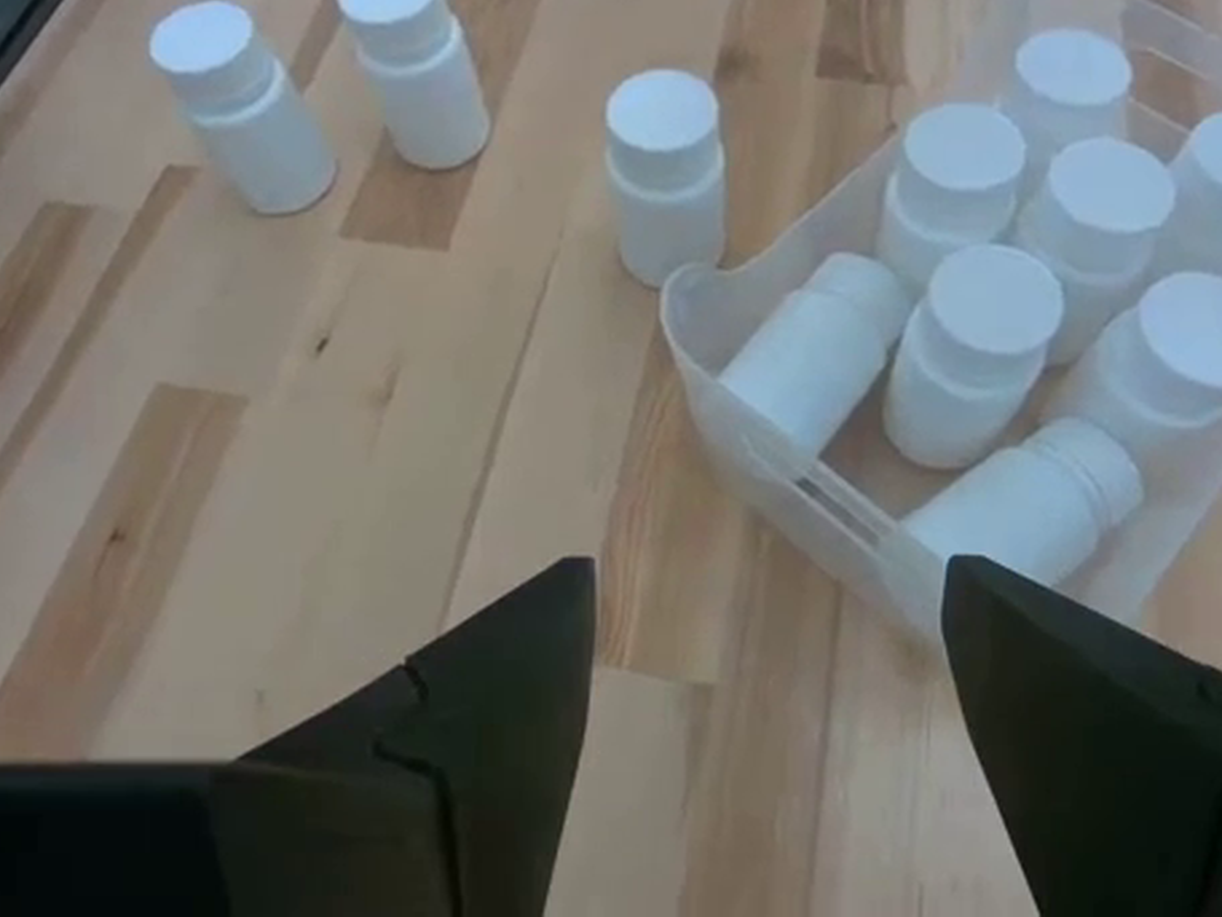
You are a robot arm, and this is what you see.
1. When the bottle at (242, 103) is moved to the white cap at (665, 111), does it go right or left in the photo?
right
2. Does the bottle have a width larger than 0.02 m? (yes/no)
yes
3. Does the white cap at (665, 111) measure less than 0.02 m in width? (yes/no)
no
